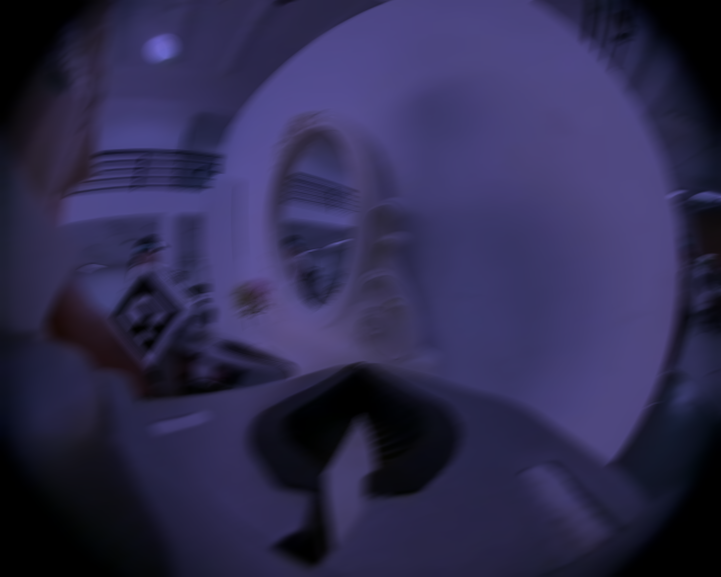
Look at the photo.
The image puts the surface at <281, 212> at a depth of 63.0 centimetres.
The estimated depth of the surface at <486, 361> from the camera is 25.5 centimetres.
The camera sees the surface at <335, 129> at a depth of 32.8 centimetres.
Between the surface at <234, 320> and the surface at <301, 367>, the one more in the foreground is the surface at <301, 367>.
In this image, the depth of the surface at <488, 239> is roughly 23.6 centimetres.
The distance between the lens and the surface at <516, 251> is 21.0 centimetres.
